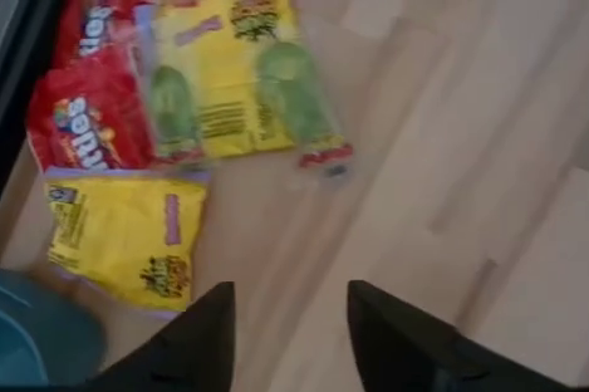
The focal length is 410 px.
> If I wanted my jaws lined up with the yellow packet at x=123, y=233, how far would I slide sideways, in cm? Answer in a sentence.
The side offset from the fingertips to the yellow packet at x=123, y=233 works out to 7.0 cm left.
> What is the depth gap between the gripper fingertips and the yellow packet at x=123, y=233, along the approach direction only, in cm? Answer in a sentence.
The forward offset of the yellow packet at x=123, y=233 from the gripper's fingertips along the gripper's axis is 8.6 cm.
